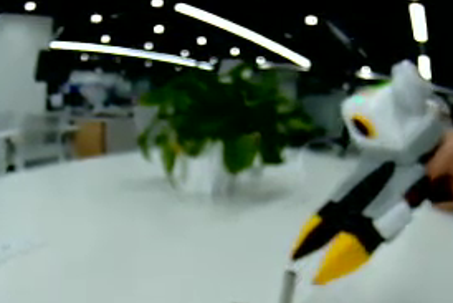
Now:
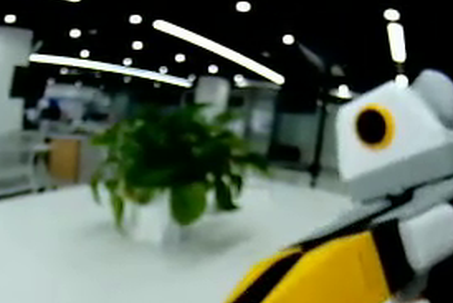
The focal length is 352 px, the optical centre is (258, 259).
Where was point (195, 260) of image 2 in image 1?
[244, 208]
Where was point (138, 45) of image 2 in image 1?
[159, 29]
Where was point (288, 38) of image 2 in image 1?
[311, 19]
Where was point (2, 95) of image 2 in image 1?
[27, 78]
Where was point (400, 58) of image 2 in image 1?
[422, 38]
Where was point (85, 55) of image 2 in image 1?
[105, 40]
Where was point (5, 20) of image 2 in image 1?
[25, 8]
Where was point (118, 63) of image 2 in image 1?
[139, 48]
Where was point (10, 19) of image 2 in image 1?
[30, 6]
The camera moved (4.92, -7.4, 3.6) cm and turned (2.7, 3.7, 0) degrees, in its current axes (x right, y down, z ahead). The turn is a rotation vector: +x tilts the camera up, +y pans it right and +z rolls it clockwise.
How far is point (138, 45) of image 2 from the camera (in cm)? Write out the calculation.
Same point in image 1: (159, 29)
Lens distortion: too large to triangulate
Depth ≈ 490.2 cm
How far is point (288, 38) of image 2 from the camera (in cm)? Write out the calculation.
Same point in image 1: (311, 19)
Lens distortion: too large to triangulate
Depth ≈ 454.8 cm
